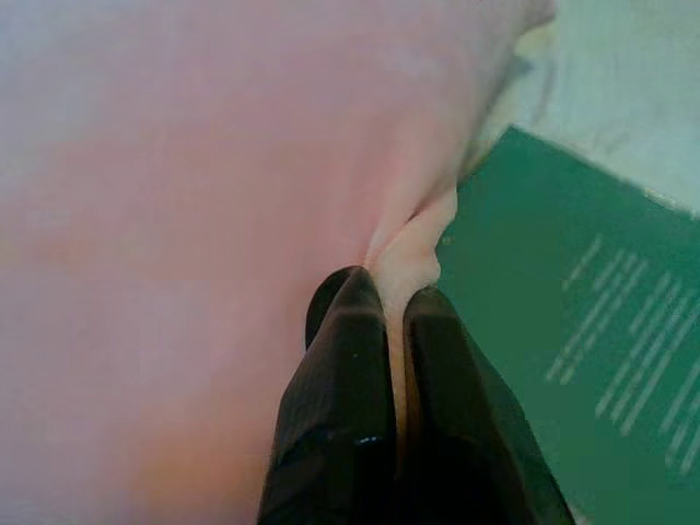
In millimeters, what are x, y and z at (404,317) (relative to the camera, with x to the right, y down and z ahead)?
(10, 10, 82)

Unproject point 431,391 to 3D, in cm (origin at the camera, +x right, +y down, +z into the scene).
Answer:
(1.2, 1.8, 6.3)

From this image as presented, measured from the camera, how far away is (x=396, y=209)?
114 mm

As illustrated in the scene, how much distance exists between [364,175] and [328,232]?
2.1 cm

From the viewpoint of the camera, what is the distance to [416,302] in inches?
3.25

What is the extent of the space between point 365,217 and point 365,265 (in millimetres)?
19

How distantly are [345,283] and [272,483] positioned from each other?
0.041 metres

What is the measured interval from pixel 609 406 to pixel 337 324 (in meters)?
0.150

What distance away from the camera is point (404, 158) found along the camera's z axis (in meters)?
0.126

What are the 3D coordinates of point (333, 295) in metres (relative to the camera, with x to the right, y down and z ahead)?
(-0.004, 0.007, 0.096)

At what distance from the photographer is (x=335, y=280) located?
100mm

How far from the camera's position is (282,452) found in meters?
0.062

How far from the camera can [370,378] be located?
2.49 inches

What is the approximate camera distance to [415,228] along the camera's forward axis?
109 mm

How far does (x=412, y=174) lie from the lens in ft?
0.400

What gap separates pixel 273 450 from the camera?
0.065 m

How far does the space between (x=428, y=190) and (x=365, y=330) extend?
6.1 cm
